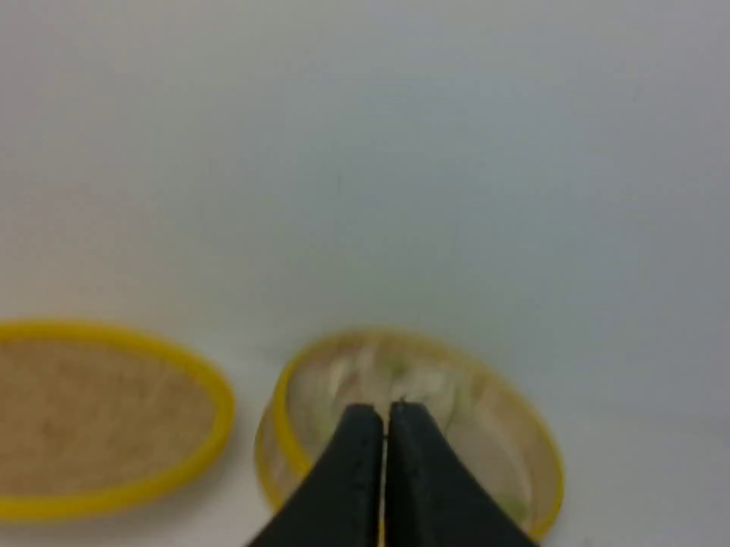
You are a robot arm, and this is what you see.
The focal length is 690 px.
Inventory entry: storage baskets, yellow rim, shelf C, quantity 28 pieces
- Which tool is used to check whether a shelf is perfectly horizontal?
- A spirit level
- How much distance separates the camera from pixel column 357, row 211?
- 58.9 cm
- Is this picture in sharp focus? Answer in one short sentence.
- No, the whole picture looks soft and blurry.
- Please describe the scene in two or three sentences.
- Two tan containers with yellow rims sit side by side in front of a plain, pale background. The one on the right holds some pale and greenish things that are too blurred to identify. The dark tips of a gripper reach in from the bottom edge.
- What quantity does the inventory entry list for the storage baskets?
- 28 pieces
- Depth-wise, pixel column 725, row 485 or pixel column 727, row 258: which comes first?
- pixel column 727, row 258
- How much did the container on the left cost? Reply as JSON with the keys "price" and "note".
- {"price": null, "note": "The price can't be told from the photo."}
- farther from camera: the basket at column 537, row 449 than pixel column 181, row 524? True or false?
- true
